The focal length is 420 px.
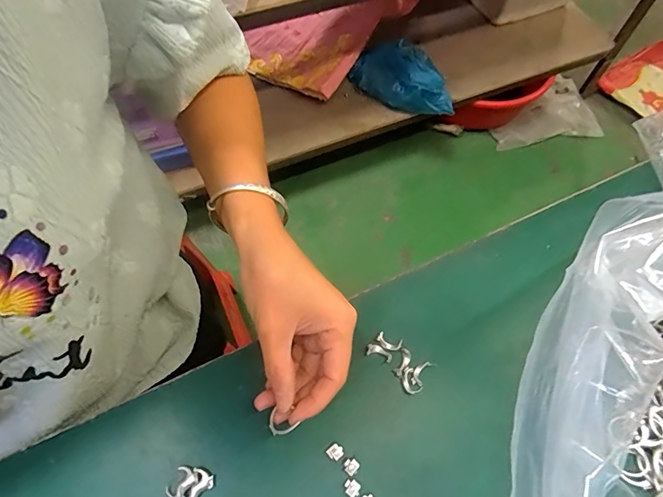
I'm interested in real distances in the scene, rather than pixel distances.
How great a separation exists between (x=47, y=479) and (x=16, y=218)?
0.20 m

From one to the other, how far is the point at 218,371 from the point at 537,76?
4.235 ft

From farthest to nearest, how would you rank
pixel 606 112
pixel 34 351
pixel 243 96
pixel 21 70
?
pixel 606 112 > pixel 243 96 > pixel 34 351 > pixel 21 70

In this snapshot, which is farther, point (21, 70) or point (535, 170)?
point (535, 170)

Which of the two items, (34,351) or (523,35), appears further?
(523,35)

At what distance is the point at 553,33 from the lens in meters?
1.25

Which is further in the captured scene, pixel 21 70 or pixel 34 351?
pixel 34 351

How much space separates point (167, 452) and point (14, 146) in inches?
8.25

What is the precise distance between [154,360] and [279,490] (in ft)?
0.64

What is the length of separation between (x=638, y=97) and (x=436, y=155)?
27.57 inches

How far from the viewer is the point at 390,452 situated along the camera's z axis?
0.935 feet

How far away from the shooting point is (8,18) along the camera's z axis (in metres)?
0.16

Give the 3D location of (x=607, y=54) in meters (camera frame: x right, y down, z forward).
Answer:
(0.820, -0.577, 1.240)

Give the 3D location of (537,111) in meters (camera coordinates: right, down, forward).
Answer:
(0.671, -0.447, 1.362)

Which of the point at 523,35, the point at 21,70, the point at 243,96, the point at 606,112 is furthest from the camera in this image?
the point at 606,112

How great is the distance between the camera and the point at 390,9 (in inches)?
45.71

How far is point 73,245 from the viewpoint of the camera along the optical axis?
0.20m

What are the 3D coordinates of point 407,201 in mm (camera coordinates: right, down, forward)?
(231, -142, 1269)

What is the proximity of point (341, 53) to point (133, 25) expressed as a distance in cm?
91.6

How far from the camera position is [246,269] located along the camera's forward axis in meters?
0.26

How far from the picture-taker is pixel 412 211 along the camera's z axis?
125.8cm

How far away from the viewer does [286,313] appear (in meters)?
0.26

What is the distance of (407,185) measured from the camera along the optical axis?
4.207ft
